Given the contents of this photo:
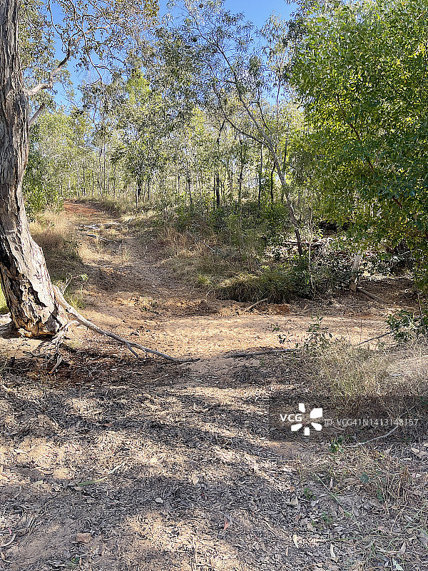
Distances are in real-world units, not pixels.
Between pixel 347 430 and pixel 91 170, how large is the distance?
133 feet

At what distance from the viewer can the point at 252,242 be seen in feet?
35.2

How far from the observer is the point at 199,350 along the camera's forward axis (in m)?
5.65

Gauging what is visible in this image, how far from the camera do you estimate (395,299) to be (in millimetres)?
9062

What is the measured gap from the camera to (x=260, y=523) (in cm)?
237

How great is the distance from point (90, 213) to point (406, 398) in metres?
19.2

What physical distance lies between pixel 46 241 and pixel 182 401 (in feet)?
25.6

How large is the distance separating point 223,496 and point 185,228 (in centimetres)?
1231

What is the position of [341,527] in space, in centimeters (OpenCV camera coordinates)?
(72, 136, 231)

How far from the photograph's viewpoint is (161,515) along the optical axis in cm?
244

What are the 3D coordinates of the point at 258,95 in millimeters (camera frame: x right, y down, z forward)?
(1171, -4976, 10789)

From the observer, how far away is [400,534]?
2.21 metres

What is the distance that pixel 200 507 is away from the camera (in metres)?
2.50

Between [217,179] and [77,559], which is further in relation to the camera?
[217,179]

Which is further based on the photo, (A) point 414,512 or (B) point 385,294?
(B) point 385,294

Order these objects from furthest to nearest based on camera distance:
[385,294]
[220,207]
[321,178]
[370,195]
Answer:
[220,207] → [385,294] → [321,178] → [370,195]

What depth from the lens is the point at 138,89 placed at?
1803 cm

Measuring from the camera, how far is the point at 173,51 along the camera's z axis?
11.0 m

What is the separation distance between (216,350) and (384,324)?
319 centimetres

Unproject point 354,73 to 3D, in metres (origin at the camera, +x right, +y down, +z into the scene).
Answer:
(1.48, -2.23, 4.34)

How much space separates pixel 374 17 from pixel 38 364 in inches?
211

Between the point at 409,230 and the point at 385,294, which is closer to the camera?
the point at 409,230

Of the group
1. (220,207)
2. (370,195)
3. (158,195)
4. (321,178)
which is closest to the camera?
(370,195)
